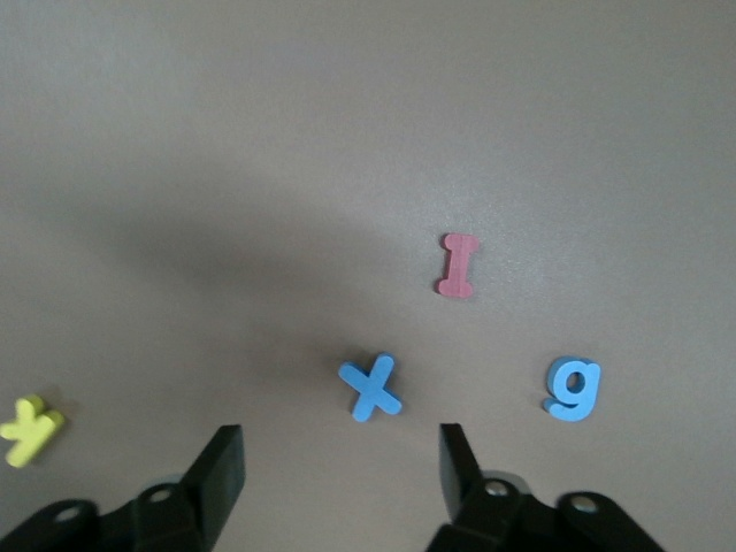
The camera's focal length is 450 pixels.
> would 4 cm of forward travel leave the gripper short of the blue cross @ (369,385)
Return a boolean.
true
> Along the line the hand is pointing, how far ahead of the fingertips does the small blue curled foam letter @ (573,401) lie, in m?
0.063 m
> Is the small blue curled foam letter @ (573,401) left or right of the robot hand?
right
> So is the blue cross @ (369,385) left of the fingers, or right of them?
right
